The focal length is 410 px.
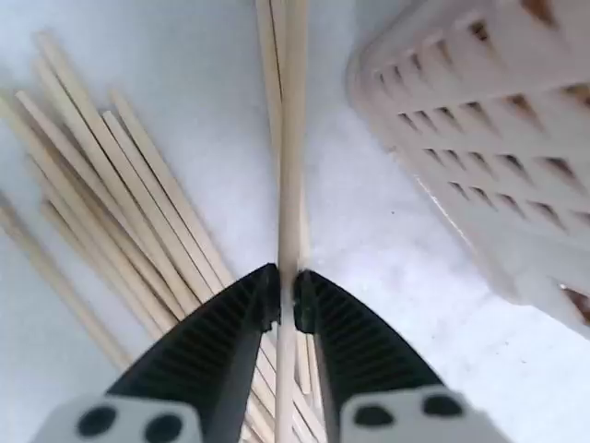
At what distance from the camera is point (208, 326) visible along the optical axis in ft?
0.344

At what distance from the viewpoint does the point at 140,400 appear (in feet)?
0.261

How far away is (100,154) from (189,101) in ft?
0.131

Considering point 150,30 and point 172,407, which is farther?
point 150,30

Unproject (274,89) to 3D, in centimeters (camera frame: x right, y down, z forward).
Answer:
(-1.2, -5.0, 15.8)

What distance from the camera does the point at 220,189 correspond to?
0.551ft

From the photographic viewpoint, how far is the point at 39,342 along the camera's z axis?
17.5 cm

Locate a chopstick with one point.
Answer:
[293,138]

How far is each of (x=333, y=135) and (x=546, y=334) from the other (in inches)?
5.36

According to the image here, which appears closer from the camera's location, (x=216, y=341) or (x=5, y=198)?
(x=216, y=341)

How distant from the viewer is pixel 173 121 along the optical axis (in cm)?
16.0

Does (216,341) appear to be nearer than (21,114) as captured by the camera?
Yes

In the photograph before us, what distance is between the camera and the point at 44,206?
0.534 ft

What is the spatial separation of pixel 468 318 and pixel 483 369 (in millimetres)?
28

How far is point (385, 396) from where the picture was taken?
0.079 meters

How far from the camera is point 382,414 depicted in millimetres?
75

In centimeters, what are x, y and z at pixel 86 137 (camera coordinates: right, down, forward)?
(-8.3, -3.2, 15.8)

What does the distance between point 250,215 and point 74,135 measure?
72 mm
